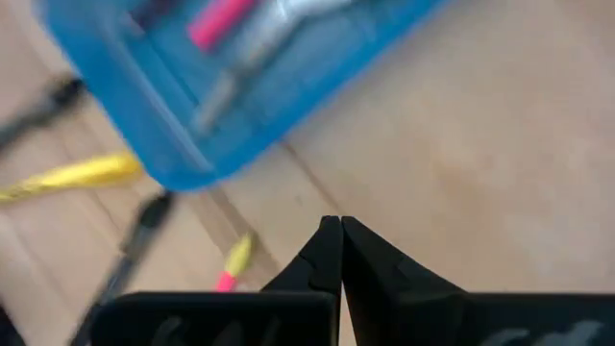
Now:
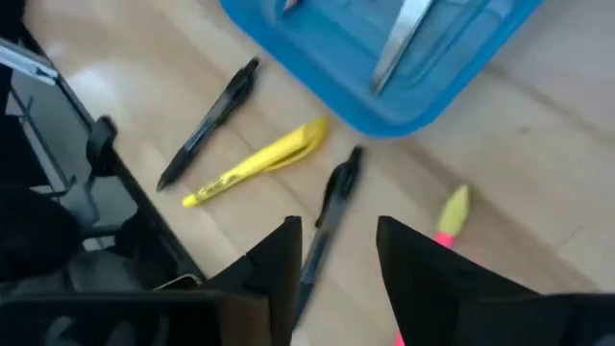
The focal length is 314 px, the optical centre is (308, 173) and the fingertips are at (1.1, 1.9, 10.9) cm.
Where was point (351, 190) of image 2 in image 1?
[159, 221]
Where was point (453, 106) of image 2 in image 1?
[253, 166]
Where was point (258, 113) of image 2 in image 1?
[83, 124]
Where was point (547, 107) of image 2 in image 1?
[316, 187]
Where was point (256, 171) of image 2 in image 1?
[70, 185]
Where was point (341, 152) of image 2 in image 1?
[155, 186]
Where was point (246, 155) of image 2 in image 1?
[63, 163]
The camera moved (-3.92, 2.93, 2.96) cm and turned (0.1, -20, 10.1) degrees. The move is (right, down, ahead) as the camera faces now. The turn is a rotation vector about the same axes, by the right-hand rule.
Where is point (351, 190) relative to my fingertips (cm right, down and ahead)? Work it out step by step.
In image 1: (159, 221)
Lens distortion: small
Without the rotation = (159, 221) rotated by (-0.1, 20, -10.1) degrees = (287, 231)
Shift in x = 287 - 351 = -64 px
Pixels from centre = 287 - 308 = -21 px
Depth = (focal length · move right - pixels from centre · move ahead) / shift = (314 · (-3.92) - (-21) · 2.96) / (-64) = (-1230.88 - (-62.16)) / (-64) = -1168.72 / (-64) = 18.3 cm
Right of the camera = (x - centre x) · depth / focal length = (351 - 308) · 18.3 / 314 = 2.5 cm
Down from the camera = (y - centre y) · depth / focal length = (190 - 173) · 18.3 / 314 = 1.0 cm
From the fingertips = (right, down, depth) - fingertips = (2.5, 1.0, 18.3) - (1.1, 1.9, 10.9) = (1.4, -0.9, 7.4) cm
If I closed now, would that point be between the fingertips? no
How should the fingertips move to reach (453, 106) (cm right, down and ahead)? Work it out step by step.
In image 1: (253, 166)
Lens distortion: small
Without the rotation = (253, 166) rotated by (-0.1, 20, -10.1) degrees = (363, 167)
Shift in x = 363 - 453 = -90 px
Pixels from centre = 363 - 308 = 55 px
Depth = (focal length · move right - pixels from centre · move ahead) / shift = (314 · (-3.92) - 55 · 2.96) / (-90) = (-1230.88 - 162.8) / (-90) = -1393.68 / (-90) = 15.5 cm
Right of the camera = (x - centre x) · depth / focal length = (453 - 308) · 15.5 / 314 = 7.2 cm
Down from the camera = (y - centre y) · depth / focal length = (106 - 173) · 15.5 / 314 = -3.3 cm
From the fingertips = (right, down, depth) - fingertips = (7.2, -3.3, 15.5) - (1.1, 1.9, 10.9) = (6.1, -5.2, 4.6) cm
If I closed now, would that point be between the fingertips? no
